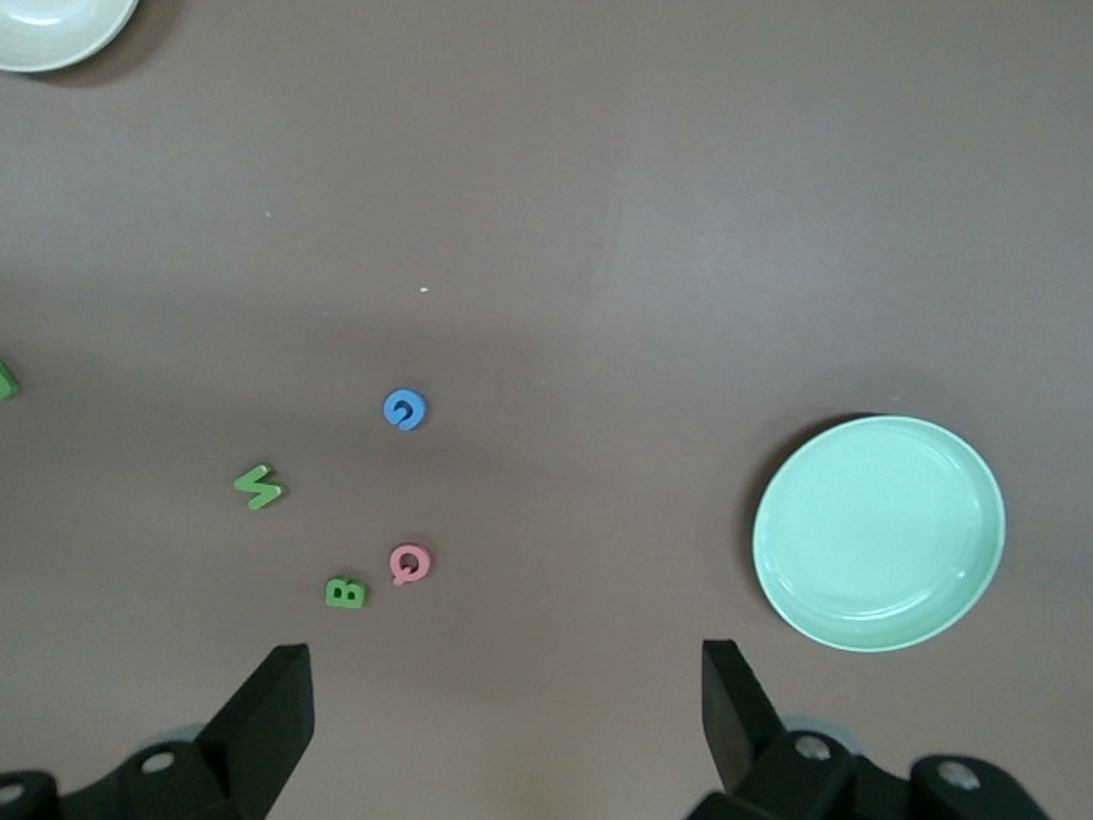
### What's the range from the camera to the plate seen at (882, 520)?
538 millimeters from the camera.

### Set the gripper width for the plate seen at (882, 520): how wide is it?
The plate seen at (882, 520): about 195 millimeters.

